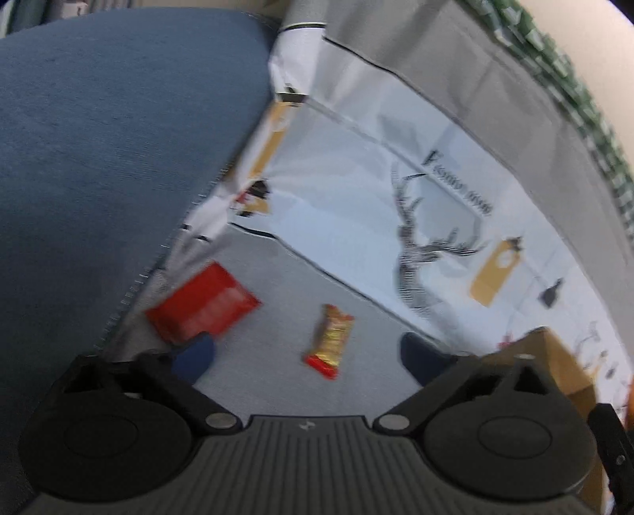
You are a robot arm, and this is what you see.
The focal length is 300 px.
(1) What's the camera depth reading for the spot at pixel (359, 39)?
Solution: Looks like 293 mm.
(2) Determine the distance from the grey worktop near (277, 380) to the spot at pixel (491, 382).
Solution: Somewhere around 182 mm.
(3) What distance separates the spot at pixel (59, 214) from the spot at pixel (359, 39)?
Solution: Straight line: 380 mm.
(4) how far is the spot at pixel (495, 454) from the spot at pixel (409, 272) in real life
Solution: I'd say 377 mm.
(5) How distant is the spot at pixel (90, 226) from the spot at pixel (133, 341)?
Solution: 122 mm
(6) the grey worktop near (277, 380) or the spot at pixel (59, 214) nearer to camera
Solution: I'd say the spot at pixel (59, 214).
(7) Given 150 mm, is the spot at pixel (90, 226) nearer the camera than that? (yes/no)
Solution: Yes
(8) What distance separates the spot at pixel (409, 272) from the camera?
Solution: I'd say 402 mm.
